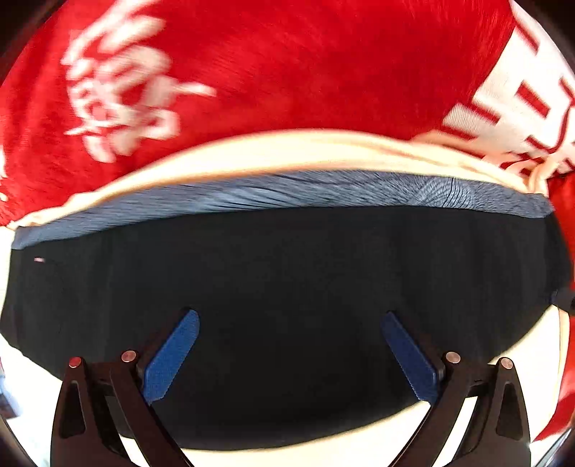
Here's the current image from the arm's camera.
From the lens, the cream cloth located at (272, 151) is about 190 millimetres away.
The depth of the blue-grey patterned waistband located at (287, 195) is 173 millimetres.
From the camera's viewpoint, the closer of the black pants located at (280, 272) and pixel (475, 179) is the black pants located at (280, 272).
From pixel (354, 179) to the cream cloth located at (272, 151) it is 77 millimetres.
